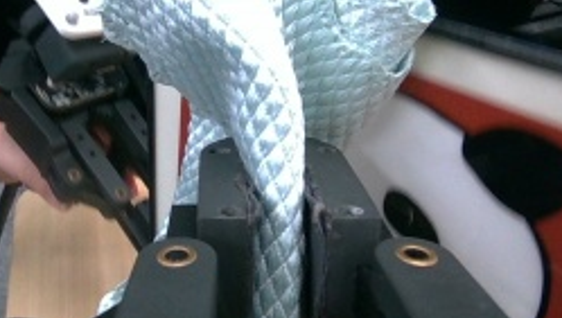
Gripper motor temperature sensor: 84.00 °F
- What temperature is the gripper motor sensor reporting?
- 84.00 °F
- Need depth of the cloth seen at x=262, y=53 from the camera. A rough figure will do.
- ~8 centimetres
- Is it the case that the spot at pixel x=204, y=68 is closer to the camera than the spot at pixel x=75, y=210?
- yes
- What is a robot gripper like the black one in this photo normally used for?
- It is normally used for grasping and moving objects.
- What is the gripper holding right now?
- A pale green quilted cloth.
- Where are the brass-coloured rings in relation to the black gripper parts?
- The brass-coloured rings are set into the black gripper parts, one on each side.
